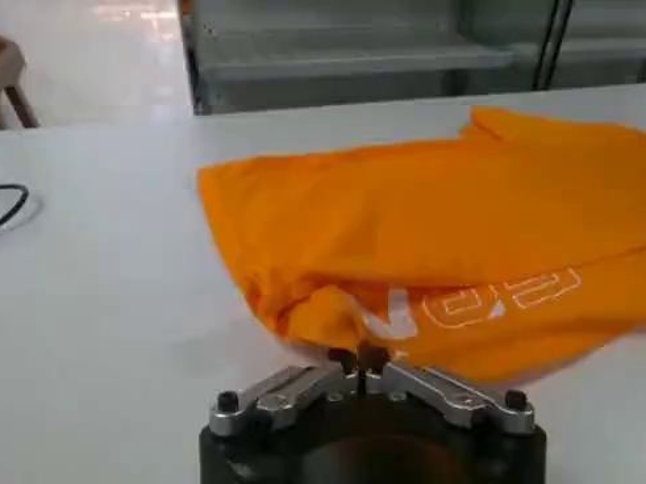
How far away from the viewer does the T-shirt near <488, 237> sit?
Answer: 0.331 meters.
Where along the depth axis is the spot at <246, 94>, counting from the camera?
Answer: 1.447 meters.
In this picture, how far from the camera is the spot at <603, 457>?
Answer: 0.196 meters.
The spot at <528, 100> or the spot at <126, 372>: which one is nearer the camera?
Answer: The spot at <126, 372>.
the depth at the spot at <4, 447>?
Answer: 0.199 meters.
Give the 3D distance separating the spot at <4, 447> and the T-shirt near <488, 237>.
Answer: 0.319 meters.
